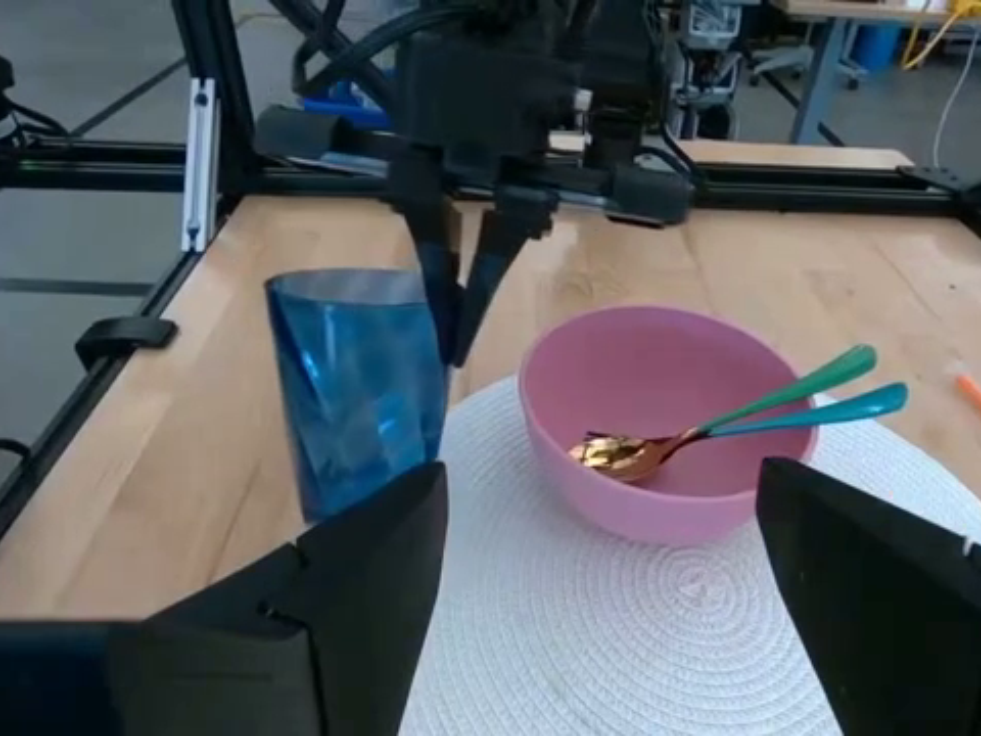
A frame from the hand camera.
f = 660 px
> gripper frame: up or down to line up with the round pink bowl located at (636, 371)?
To aim directly at the round pink bowl located at (636, 371), the end effector must shift, in its own frame, down.
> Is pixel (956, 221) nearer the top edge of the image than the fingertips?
Yes.
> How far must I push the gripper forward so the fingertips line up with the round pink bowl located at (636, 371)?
27.9 cm.
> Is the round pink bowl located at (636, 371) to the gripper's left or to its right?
The answer is right.
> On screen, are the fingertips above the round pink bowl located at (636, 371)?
No.
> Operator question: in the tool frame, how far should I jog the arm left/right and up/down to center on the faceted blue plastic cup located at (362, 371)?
It's 8.3 cm to the left and 4.0 cm down in the gripper's frame.
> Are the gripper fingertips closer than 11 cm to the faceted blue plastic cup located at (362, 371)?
No
